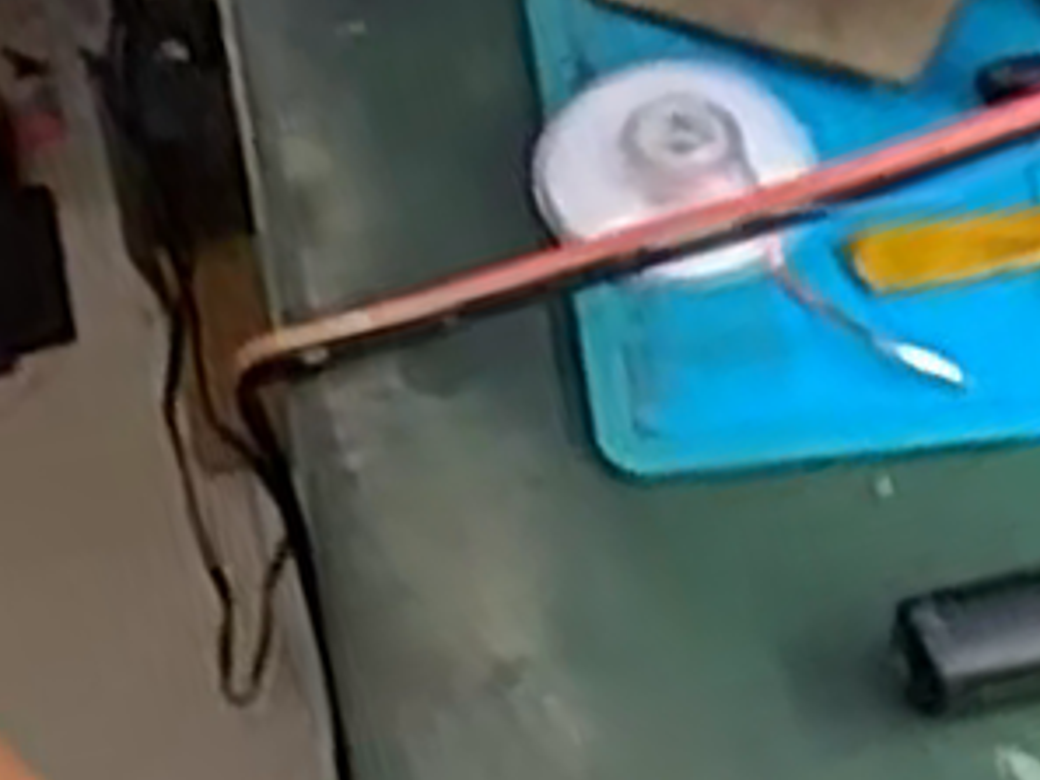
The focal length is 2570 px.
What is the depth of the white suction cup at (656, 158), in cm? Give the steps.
Opposite edges: (530, 163), (816, 163)
Physical size ≈ 4.6 cm
Apparent size = 816 − 530 = 286 px
Distance = focal length × physical size ÷ apparent size = 2570 × 4.6 ÷ 286 = 41.3 cm
